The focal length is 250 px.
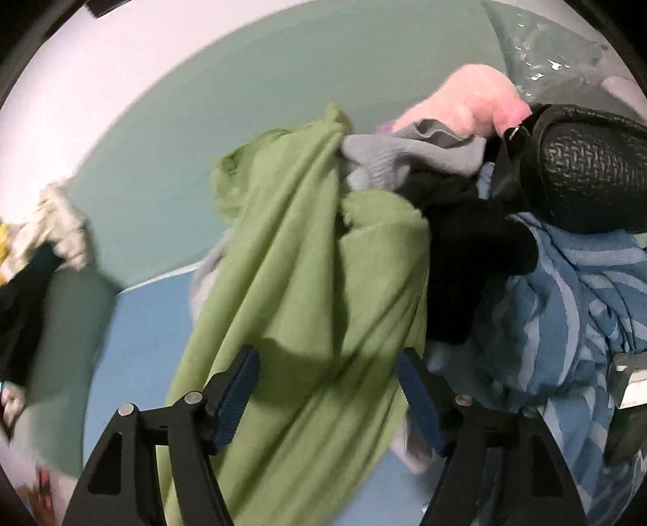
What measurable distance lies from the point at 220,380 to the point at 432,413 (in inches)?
2.97

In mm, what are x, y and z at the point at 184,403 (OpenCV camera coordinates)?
(-45, 41, 65)

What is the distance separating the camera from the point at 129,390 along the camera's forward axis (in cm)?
28.8

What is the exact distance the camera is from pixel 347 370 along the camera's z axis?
116 mm

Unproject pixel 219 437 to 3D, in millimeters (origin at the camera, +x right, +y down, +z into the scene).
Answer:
(-32, 49, 60)

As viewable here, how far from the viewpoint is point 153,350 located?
0.314 metres

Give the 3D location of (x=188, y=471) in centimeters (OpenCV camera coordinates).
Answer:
(-3.2, 4.6, 3.9)

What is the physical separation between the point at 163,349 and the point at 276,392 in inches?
11.67

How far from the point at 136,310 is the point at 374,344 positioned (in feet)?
1.613

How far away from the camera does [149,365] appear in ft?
0.986

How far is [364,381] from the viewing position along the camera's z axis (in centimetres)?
11.6

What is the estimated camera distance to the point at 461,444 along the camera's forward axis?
4.9 centimetres

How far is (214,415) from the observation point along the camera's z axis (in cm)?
6.5

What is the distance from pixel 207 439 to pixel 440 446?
0.227 feet

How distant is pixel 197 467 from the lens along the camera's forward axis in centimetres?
4.1

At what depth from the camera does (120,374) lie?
1.034 feet

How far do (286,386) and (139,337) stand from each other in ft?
1.295
